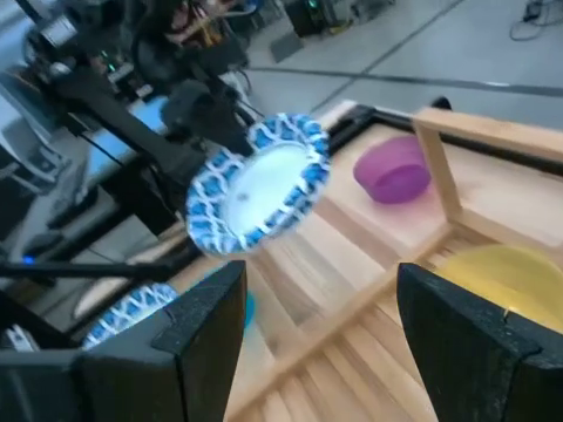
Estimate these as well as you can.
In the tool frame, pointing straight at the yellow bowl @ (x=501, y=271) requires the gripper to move down.
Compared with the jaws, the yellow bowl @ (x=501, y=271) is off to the right.
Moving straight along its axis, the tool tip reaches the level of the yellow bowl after 22.4cm.
